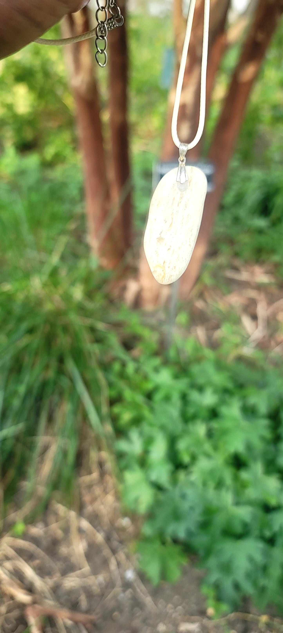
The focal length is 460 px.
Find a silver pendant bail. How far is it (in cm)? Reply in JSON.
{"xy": [182, 168], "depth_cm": 17.0}
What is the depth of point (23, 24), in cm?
15.2
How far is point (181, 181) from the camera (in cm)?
17.2
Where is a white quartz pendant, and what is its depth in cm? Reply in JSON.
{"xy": [174, 224], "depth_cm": 17.4}
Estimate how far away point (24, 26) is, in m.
0.15
